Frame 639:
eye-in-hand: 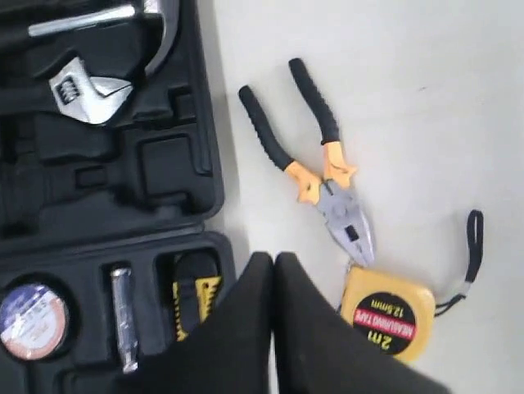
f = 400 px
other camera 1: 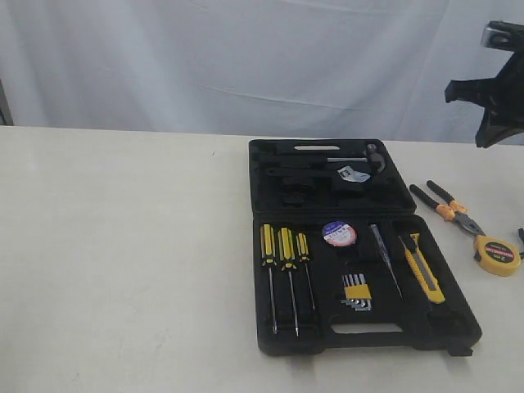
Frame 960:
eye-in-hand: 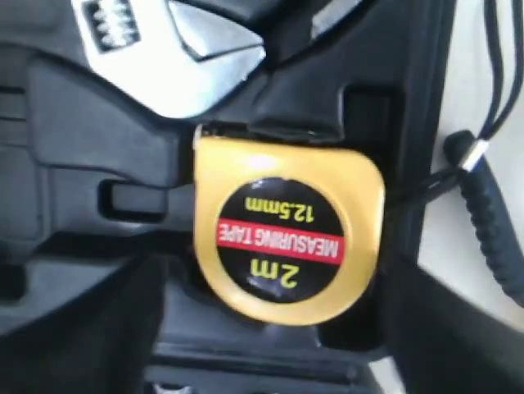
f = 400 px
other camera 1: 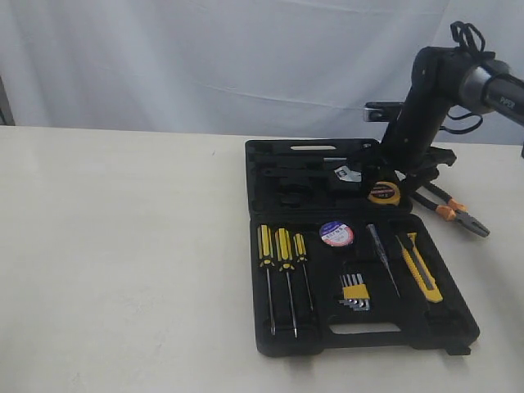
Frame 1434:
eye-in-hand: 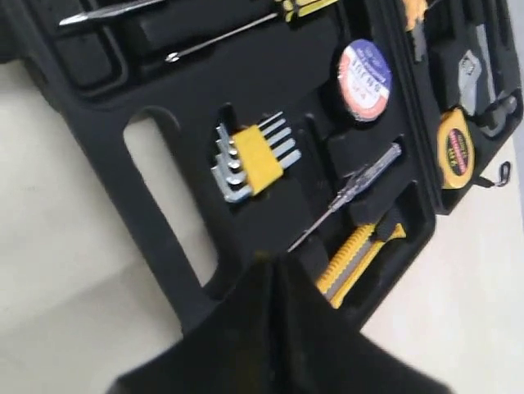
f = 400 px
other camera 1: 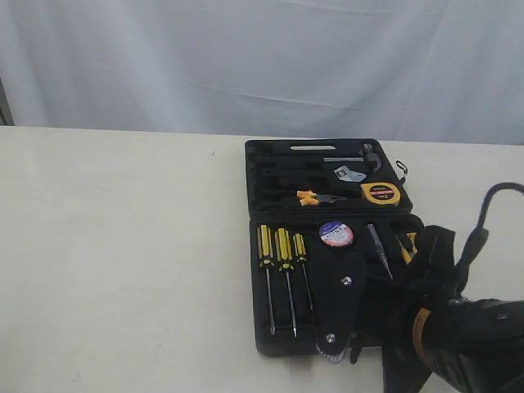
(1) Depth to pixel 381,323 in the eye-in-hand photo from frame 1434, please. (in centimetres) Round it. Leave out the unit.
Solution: 33
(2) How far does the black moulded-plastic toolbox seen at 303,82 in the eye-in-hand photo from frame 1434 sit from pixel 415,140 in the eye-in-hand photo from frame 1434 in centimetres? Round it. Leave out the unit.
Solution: 12
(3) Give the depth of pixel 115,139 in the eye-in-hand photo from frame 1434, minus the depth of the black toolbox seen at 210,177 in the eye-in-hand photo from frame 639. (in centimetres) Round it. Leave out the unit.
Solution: -13
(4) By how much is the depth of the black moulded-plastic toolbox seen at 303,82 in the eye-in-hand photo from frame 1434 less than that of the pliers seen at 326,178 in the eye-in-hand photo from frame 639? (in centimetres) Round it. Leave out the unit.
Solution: 5
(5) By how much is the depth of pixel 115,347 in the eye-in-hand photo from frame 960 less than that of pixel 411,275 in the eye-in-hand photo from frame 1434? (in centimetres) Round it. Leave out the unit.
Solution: 27
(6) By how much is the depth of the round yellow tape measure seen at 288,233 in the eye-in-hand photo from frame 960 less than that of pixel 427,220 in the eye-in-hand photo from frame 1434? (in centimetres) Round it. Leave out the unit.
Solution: 20
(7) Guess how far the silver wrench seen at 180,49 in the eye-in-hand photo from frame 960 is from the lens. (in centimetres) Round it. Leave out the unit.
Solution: 12
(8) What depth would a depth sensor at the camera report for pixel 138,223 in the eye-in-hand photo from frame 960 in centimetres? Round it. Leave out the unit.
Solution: 15
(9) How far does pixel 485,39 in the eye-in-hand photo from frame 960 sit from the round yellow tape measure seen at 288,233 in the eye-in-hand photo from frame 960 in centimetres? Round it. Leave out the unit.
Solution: 9
